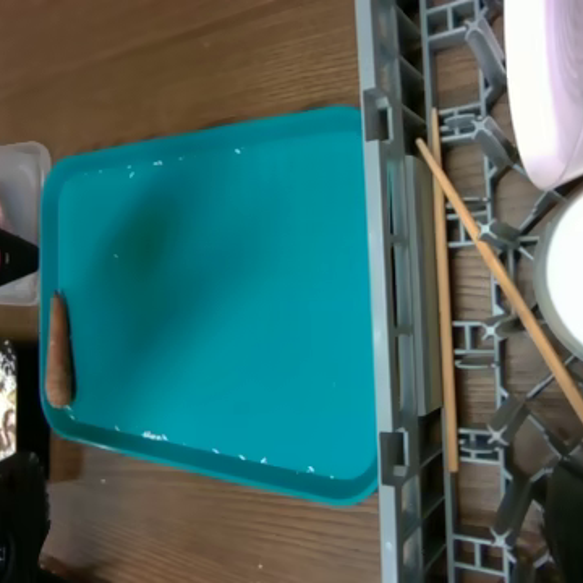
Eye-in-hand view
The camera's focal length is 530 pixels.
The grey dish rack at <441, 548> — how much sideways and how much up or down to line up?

To face the grey dish rack head-on, the hand should translate 0.094 m to the right and 0.223 m down.

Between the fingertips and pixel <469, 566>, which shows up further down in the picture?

Pixel <469, 566> is further down in the picture.

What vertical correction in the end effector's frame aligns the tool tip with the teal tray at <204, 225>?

The gripper's vertical error to the teal tray at <204, 225>, expressed in its own frame, is 0.075 m down.

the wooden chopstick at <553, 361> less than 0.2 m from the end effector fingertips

no

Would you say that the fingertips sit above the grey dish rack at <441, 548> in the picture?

Yes.

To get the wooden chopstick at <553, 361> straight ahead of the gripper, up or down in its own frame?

To aim directly at the wooden chopstick at <553, 361>, the end effector must shift, in its own frame, down.

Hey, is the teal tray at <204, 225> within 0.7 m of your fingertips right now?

yes

